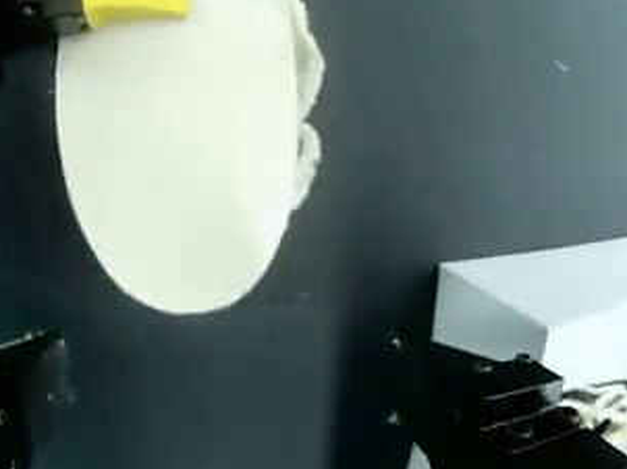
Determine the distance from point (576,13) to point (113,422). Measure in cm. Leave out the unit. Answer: 57.7
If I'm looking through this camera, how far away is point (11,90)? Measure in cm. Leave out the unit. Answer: 25.5
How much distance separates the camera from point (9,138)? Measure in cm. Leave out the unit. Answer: 26.3
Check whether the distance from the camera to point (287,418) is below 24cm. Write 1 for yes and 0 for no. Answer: 0
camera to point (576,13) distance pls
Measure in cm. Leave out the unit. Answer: 34.3
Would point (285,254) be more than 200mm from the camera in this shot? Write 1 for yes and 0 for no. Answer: 1
